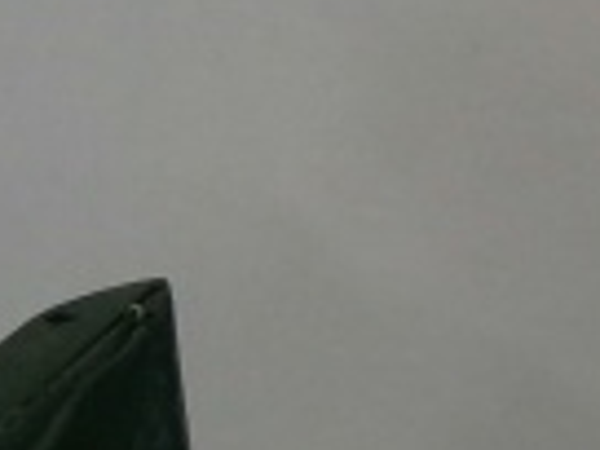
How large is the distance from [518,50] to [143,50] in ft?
0.205

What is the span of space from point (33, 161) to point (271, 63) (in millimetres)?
40

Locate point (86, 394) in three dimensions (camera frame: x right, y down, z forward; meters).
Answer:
(-0.016, 0.013, 0.080)

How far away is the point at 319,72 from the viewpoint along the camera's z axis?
16.3cm

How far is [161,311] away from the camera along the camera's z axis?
91 millimetres

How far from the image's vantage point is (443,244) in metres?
0.146

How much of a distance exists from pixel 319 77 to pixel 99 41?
1.50 inches

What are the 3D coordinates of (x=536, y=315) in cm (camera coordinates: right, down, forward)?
(3.5, 1.3, 13.9)

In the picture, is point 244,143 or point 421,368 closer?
point 421,368

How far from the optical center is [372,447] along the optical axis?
0.137 metres

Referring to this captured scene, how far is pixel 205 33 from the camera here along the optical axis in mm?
171

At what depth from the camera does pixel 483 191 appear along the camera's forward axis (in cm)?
14.8

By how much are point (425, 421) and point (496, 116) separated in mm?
50

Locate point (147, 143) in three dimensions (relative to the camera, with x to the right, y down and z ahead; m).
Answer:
(-0.023, -0.013, 0.163)

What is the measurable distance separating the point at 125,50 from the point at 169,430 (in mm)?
95

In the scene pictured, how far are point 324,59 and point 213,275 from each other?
0.134 feet

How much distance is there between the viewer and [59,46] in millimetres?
175

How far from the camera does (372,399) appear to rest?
0.140m

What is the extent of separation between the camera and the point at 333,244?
0.492 ft
